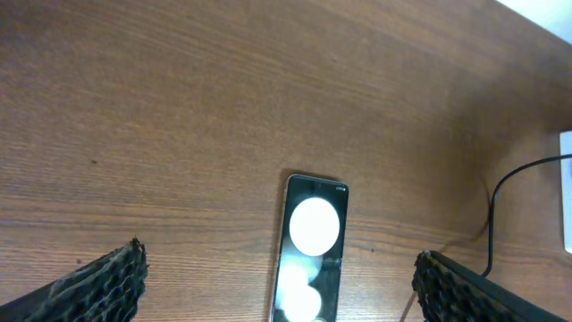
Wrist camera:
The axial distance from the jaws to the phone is 5.6 inches.
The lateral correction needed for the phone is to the right.
